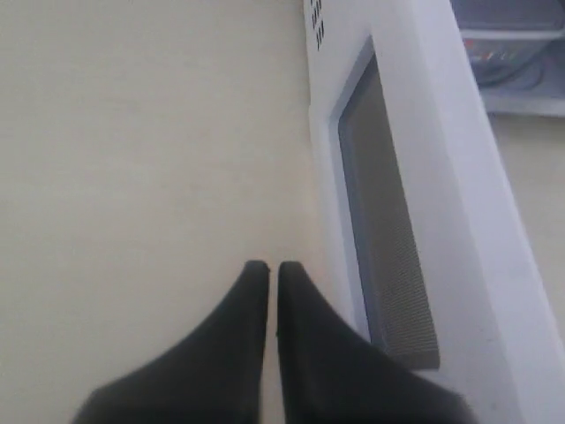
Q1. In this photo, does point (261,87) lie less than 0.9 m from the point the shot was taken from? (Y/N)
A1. Y

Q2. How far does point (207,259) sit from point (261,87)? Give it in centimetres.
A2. 22.0 cm

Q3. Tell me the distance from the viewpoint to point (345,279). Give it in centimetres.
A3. 39.0 cm

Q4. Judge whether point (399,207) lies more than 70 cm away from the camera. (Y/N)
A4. N

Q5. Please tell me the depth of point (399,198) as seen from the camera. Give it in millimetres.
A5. 299 mm

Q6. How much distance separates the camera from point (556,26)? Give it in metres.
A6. 0.406 m

